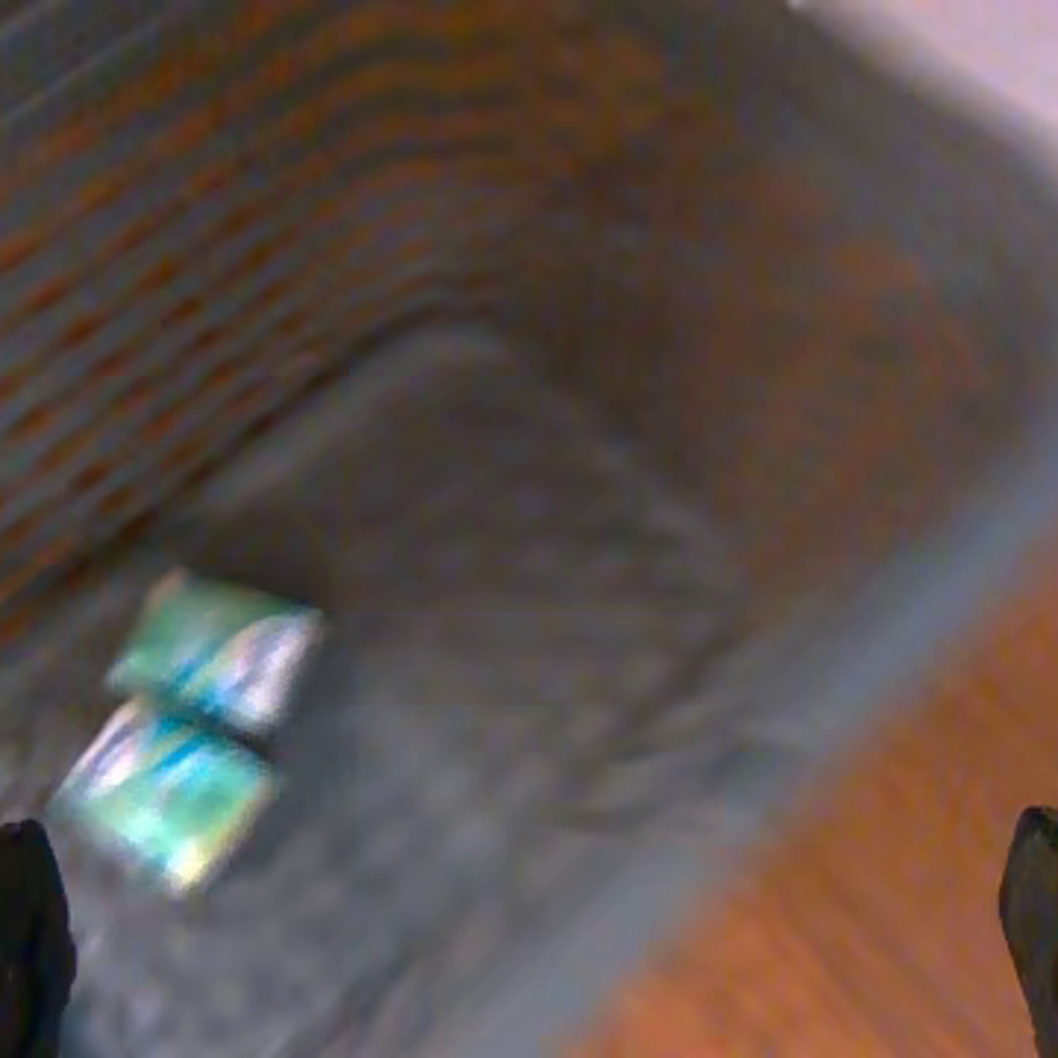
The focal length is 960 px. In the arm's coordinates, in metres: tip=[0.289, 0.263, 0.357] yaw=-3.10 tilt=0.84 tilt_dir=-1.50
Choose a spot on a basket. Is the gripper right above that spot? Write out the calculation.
Basket: pixel (521, 324)
Spot straight below the gripper: (546, 892)
Offset right in the image ~ -0.019 m
Offset up in the image ~ 0.281 m
Image right, in the arm's axes = (cos(yaw), sin(yaw)) = (cos(-3.10), sin(-3.10)) = (-0.999, -0.042)
Image up, in the arm's axes = (-sin(yaw), cos(yaw)) = (0.042, -0.999)
Move = offset right * image right + offset up * image up = -0.019 * (-0.999, -0.042) + 0.281 * (0.042, -0.999) = (0.031, -0.280) m
Target = tip + move = (0.289, 0.263) + (0.031, -0.280) = (0.320, -0.017) m
Distance to move = sqrt(0.031**2 + (-0.280)**2) = 0.282 m
Lined up (within 0.02 m)? 0.282 >= 0.02, so no
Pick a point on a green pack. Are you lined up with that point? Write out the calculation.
Green pack: pixel (221, 642)
Spot straight below the gripper: (546, 892)
Offset right in the image ~ -0.150 m
Offset up in the image ~ 0.107 m
Image right, in the arm's axes = (cos(yaw), sin(yaw)) = (cos(-3.10), sin(-3.10)) = (-0.999, -0.042)
Image up, in the arm's axes = (-sin(yaw), cos(yaw)) = (0.042, -0.999)
Move = offset right * image right + offset up * image up = -0.150 * (-0.999, -0.042) + 0.107 * (0.042, -0.999) = (0.154, -0.101) m
Target = tip + move = (0.289, 0.263) + (0.154, -0.101) = (0.443, 0.162) m
Distance to move = sqrt(0.154**2 + (-0.101)**2) = 0.184 m
Lined up (within 0.02 m)? 0.184 >= 0.02, so no
